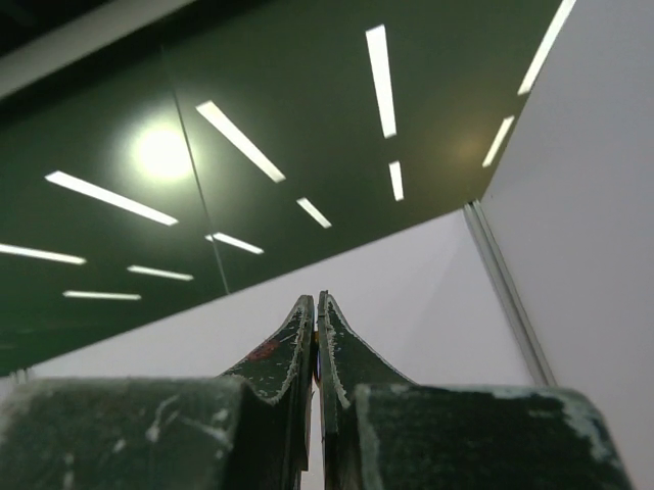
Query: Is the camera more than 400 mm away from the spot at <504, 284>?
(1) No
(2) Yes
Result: 2
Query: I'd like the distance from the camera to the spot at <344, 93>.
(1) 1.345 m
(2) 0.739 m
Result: 2
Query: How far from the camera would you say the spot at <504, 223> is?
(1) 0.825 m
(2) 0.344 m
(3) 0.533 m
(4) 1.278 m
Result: 1
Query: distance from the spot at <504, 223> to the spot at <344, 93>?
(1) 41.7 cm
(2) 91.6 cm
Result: 1
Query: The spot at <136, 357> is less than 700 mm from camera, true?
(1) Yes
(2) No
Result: 2
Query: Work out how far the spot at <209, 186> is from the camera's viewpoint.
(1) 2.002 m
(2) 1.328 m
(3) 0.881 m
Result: 3
